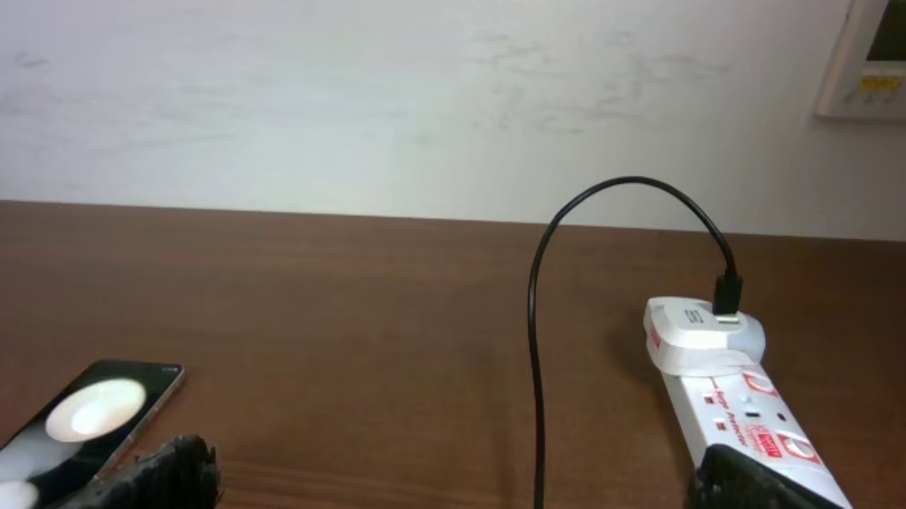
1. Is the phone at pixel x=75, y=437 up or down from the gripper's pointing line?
down
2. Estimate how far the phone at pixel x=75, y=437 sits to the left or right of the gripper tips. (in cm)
left: 23.7
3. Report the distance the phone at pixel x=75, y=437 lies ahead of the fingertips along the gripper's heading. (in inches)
6.6
